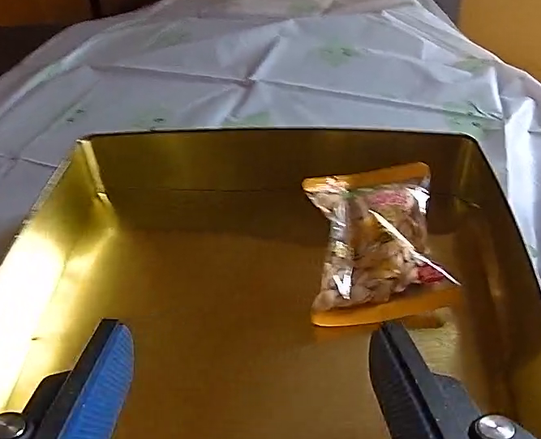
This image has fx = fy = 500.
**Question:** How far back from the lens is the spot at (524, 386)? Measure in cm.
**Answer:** 22.0 cm

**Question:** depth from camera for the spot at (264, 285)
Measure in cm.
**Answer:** 29.8 cm

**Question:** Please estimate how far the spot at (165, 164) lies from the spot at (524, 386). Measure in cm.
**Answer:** 27.1 cm

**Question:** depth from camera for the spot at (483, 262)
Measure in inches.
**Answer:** 11.5 in

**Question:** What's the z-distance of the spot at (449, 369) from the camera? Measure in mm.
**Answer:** 247 mm

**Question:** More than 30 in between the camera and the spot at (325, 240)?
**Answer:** no

